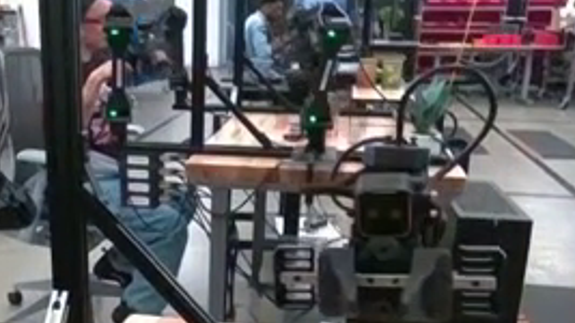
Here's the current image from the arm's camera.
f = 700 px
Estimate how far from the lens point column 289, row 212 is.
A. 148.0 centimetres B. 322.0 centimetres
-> B
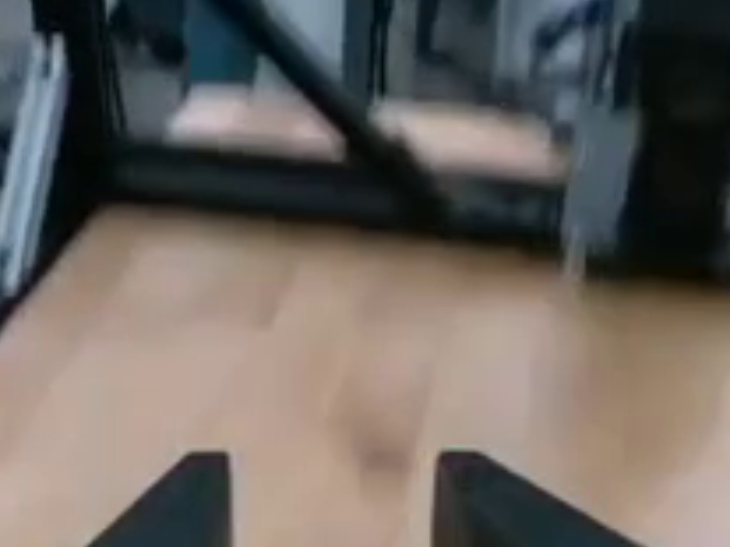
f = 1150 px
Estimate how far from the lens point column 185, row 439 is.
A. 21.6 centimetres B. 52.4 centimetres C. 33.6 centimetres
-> B
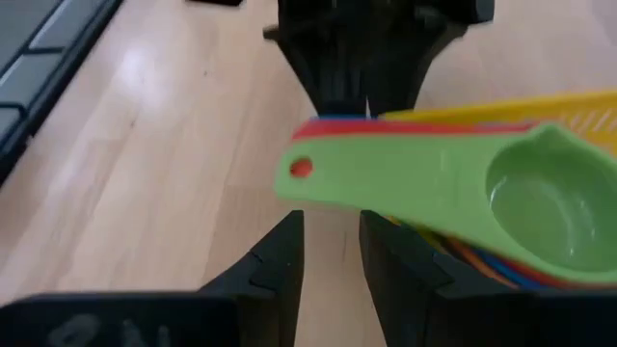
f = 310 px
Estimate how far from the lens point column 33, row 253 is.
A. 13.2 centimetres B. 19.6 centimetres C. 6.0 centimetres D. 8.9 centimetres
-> B
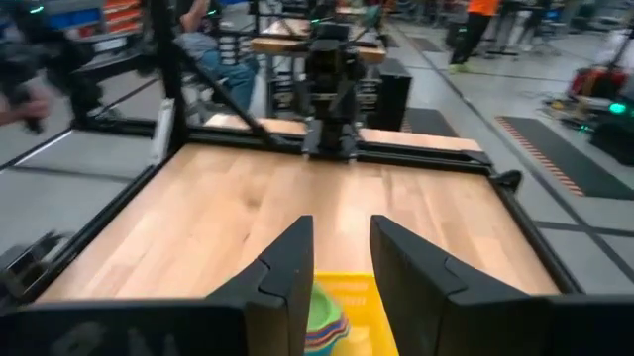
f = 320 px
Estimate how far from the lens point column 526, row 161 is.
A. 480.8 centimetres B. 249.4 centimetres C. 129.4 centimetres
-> B
